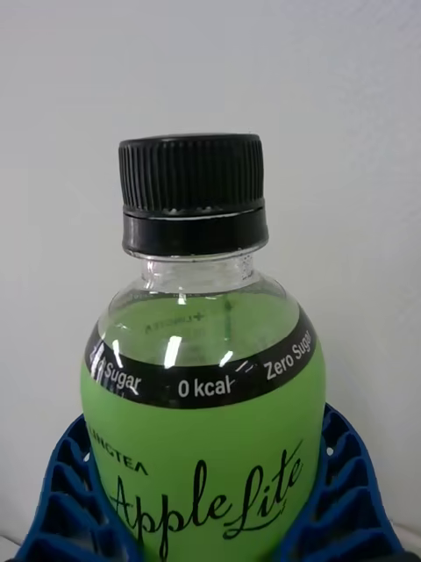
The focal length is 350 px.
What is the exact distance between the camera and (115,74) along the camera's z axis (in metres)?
0.28

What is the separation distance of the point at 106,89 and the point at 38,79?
7.5 cm

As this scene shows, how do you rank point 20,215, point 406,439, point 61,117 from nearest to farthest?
point 406,439, point 61,117, point 20,215

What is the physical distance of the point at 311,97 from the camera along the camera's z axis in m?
0.24

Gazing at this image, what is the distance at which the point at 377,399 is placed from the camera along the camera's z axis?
252 millimetres

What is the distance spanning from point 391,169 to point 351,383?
155 millimetres

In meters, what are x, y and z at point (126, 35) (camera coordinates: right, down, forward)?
(-0.067, -0.198, 0.274)

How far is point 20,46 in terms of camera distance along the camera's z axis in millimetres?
310

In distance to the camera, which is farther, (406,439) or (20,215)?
(20,215)

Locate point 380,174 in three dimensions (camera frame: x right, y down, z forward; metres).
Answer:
(0.115, -0.072, 0.230)

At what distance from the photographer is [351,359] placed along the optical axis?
0.839 feet

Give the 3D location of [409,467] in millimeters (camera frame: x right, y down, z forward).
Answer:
(146, 135, 248)

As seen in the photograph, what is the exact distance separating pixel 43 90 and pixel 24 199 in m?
0.10

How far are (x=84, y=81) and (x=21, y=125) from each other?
8.0 cm

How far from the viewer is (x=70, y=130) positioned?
306 millimetres

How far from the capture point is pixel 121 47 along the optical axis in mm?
277

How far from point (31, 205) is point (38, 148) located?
0.177 feet

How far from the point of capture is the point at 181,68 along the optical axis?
0.865 ft

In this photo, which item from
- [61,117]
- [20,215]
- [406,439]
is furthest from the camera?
[20,215]

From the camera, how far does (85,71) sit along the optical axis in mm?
292

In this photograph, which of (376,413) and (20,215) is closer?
(376,413)

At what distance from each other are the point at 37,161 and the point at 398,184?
30.9 centimetres
